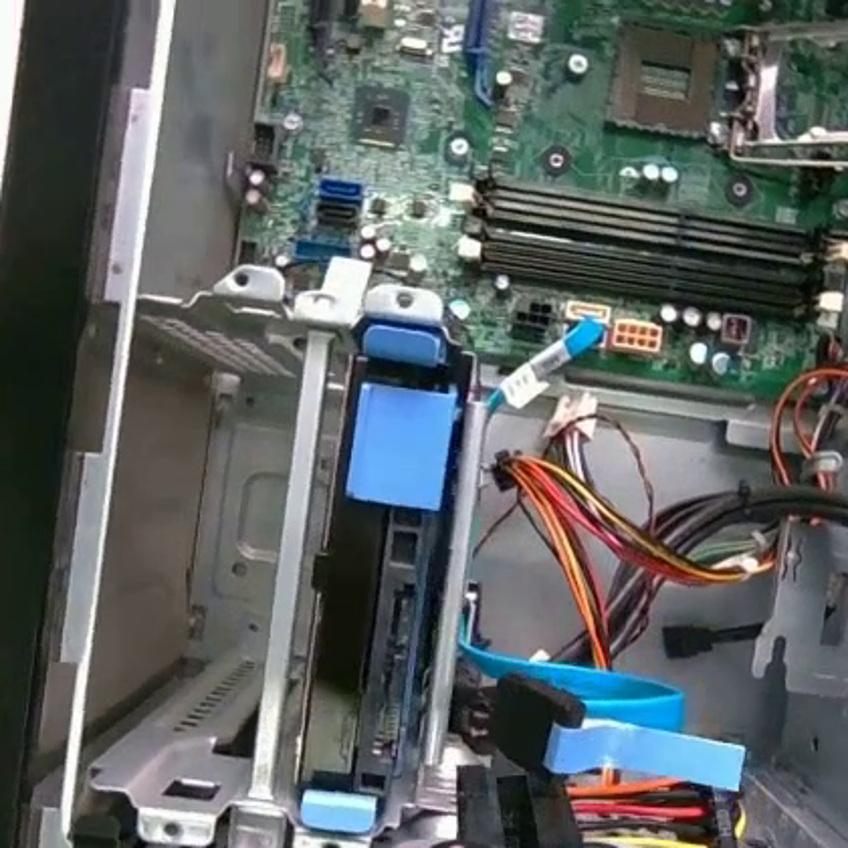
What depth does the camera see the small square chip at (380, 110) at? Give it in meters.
roughly 0.315 m

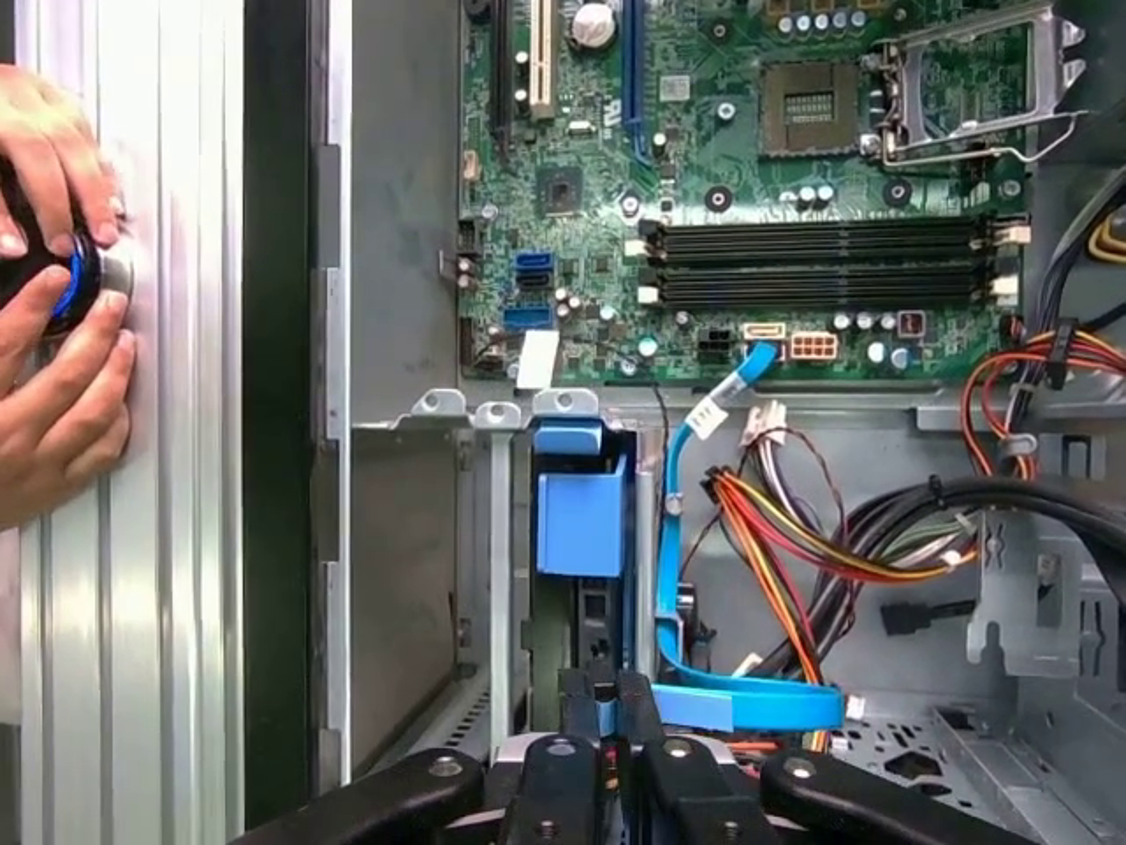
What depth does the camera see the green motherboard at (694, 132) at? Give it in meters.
roughly 0.313 m

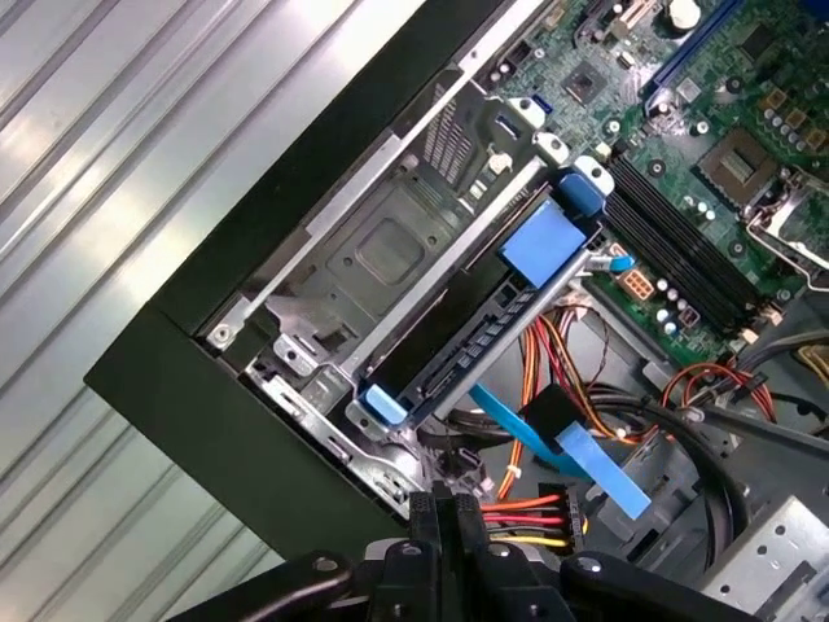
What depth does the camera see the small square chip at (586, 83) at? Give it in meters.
roughly 0.326 m

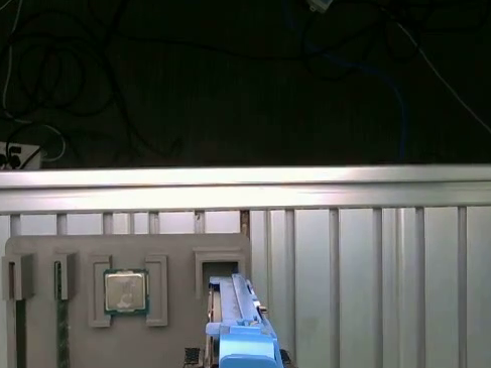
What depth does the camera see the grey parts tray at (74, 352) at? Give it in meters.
roughly 0.338 m

